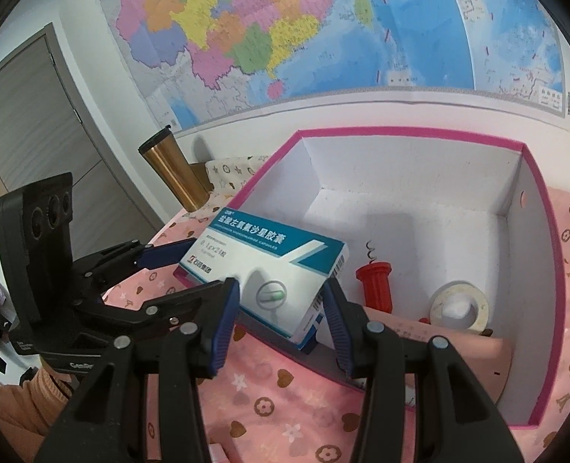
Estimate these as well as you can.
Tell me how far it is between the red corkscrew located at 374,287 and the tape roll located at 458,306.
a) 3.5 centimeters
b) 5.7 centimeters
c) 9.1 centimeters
c
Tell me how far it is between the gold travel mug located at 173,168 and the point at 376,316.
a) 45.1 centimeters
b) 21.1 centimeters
a
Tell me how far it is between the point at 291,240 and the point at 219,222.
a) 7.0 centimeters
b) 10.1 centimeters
a
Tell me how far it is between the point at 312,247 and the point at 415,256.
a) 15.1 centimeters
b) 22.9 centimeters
a
